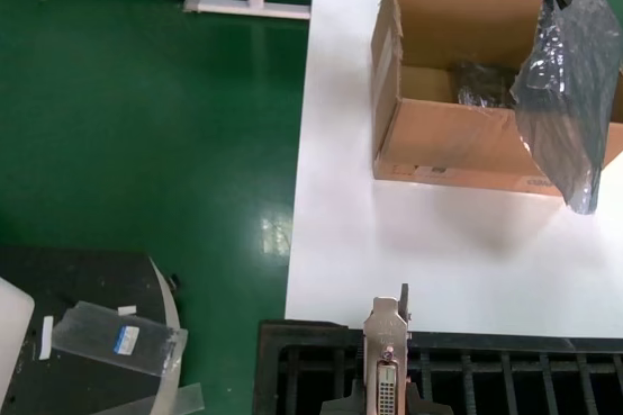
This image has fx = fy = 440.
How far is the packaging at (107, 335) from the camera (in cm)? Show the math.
Physical size ≈ 25.3 cm
Edges: (60, 322), (181, 356)
Size in pixels = √((181 - 60)² + (356 - 322)²) = 126 px
Distance from the camera = focal length · physical size / size in pixels = 440 · 25.3 / 126 = 88.3 cm
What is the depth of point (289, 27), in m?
1.718
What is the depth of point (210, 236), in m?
1.280
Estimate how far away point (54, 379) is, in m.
0.845
